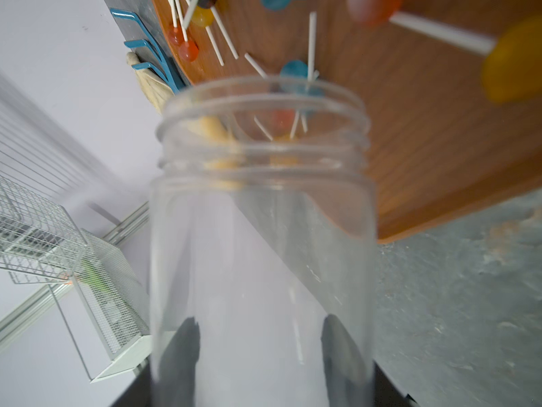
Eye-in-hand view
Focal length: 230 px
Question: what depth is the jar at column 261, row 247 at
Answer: 5.0 cm

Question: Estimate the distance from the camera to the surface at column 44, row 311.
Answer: 58.2 cm

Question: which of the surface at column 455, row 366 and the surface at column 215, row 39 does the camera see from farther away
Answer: The surface at column 455, row 366

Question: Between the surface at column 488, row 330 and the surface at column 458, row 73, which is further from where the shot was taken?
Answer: The surface at column 488, row 330

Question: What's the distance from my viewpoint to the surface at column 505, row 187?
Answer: 8.4 cm

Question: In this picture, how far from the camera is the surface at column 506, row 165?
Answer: 8.0 cm

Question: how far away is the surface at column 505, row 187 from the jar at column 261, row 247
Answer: 9.0 cm

